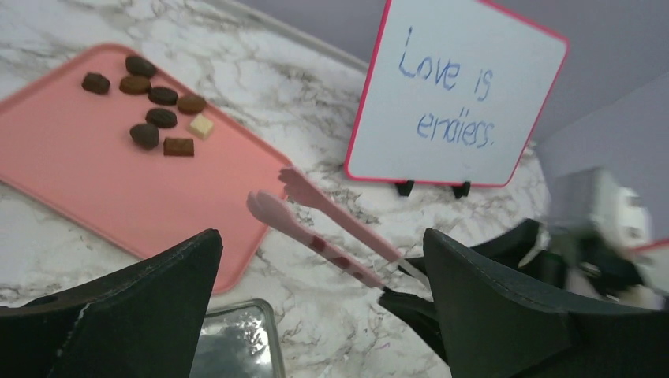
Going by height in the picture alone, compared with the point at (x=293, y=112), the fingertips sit lower.
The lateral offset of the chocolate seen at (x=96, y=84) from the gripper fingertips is 27 centimetres to the left.
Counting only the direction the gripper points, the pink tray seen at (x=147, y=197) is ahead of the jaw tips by 17 centimetres.
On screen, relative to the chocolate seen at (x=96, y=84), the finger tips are lower.
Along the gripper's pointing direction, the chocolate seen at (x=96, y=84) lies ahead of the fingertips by 27 centimetres.
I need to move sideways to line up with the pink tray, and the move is 21 centimetres to the left.
